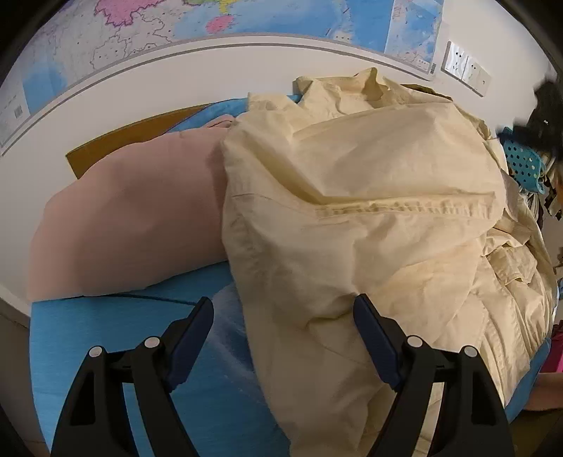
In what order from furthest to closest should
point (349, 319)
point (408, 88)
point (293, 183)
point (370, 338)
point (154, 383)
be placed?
point (408, 88) → point (293, 183) → point (349, 319) → point (370, 338) → point (154, 383)

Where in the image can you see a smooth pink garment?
(133, 218)

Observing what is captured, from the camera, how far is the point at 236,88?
286 mm

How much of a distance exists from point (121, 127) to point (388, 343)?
1.462ft

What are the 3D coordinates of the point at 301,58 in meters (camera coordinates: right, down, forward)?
(0.033, -0.307, 0.262)

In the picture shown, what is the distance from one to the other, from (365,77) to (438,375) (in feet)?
1.475

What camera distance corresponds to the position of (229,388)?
10.5 centimetres

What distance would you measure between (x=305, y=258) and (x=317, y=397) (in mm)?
74

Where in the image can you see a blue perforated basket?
[524,165]

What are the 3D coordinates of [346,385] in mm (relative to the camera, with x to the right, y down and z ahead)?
(32, 70, 86)

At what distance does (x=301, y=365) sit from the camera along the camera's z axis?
101mm

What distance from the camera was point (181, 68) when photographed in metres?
0.229

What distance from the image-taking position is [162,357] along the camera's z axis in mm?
62

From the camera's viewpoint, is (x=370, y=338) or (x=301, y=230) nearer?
(x=370, y=338)

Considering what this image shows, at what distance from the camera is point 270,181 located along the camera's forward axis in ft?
0.455

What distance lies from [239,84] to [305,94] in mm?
110

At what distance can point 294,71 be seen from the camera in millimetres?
282

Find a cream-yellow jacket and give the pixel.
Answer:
(369, 218)

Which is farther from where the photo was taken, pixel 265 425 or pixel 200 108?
pixel 200 108

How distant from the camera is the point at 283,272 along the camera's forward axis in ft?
0.376
